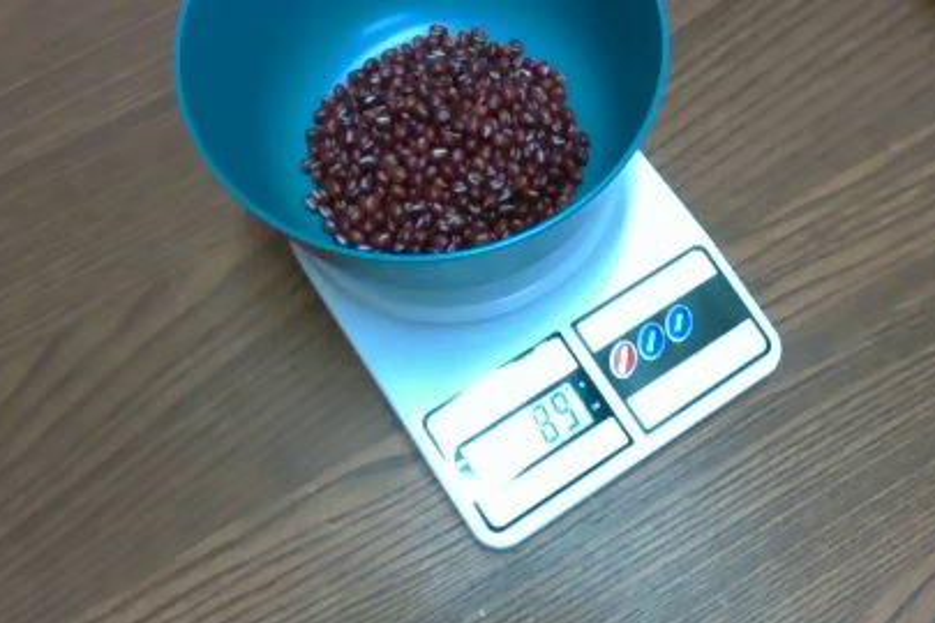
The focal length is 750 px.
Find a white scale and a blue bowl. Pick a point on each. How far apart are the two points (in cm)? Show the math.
White scale: pixel (548, 377), depth ~ 31.0 cm
Blue bowl: pixel (264, 49), depth ~ 28.9 cm
Difference in the image plane ~ 16.7 cm
Depth difference = 31.0 - 28.9 = 2.1 cm
Distance = sqrt(difference in the image plane**2 + depth difference**2) = sqrt(16.7**2 + 2.1**2) = 16.8 cm
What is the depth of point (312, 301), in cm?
34.0
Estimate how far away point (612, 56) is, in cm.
29.9
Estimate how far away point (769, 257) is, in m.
0.35
